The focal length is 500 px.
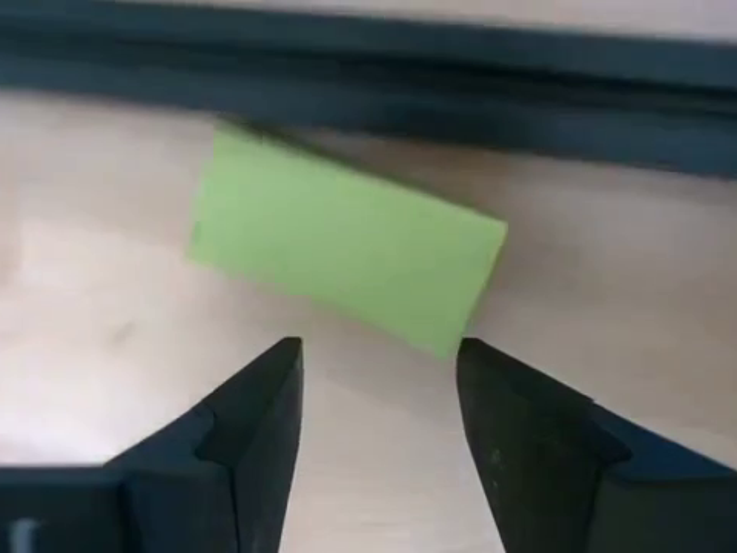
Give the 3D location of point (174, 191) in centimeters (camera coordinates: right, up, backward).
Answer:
(-4.5, 2.0, -11.3)

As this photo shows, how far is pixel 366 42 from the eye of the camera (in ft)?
0.292

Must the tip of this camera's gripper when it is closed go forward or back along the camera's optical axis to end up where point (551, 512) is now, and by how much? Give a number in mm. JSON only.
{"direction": "back", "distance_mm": 39}

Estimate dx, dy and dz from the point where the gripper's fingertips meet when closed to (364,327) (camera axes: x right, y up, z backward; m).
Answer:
(-0.005, 0.007, -0.006)

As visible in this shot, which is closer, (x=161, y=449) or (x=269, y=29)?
(x=161, y=449)

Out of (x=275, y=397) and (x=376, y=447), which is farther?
(x=376, y=447)

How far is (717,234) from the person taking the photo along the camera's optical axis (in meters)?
0.102

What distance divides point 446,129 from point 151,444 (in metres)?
0.073

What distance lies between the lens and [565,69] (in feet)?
0.289

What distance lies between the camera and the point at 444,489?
0.407ft

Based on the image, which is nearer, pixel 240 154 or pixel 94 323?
pixel 240 154

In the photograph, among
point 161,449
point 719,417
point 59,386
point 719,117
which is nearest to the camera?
point 161,449

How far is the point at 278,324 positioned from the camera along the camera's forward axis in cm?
11.8

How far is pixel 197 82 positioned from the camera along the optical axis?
0.096m

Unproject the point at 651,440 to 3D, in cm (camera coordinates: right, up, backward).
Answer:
(3.6, -2.1, -6.5)

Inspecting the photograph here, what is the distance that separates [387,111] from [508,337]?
0.181 feet

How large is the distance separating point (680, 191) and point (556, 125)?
0.031 m

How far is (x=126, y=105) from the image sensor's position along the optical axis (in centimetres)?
11.0

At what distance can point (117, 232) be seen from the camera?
0.387 ft

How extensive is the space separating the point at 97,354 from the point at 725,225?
147 mm

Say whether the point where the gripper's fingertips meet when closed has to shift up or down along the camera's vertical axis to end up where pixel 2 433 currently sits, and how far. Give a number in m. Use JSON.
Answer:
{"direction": "down", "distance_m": 0.028}

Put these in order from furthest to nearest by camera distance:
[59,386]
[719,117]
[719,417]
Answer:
[59,386] > [719,417] > [719,117]

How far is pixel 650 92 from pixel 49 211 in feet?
0.436

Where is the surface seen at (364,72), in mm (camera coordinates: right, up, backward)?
(-1, 38, -92)

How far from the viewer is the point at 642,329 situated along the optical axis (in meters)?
0.108

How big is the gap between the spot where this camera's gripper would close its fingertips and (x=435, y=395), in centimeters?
1.7

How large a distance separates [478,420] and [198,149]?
8.2 centimetres
